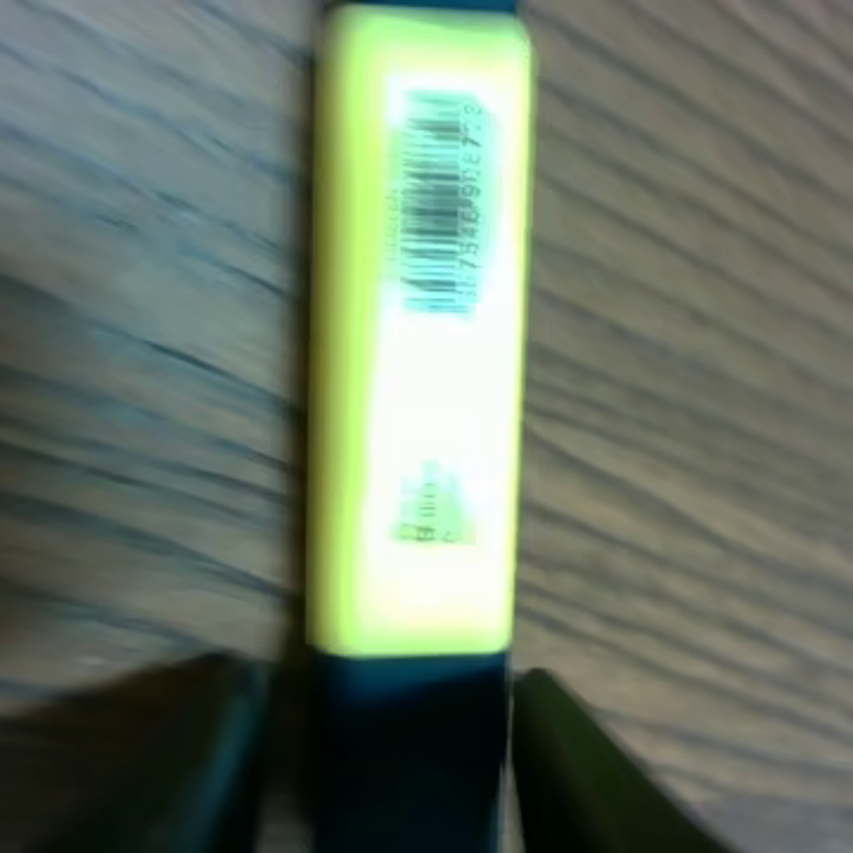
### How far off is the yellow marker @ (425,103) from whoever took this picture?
Roughly 9 cm from the viewpoint.

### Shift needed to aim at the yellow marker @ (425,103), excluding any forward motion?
Shift 0 cm to the right and 7 cm up.

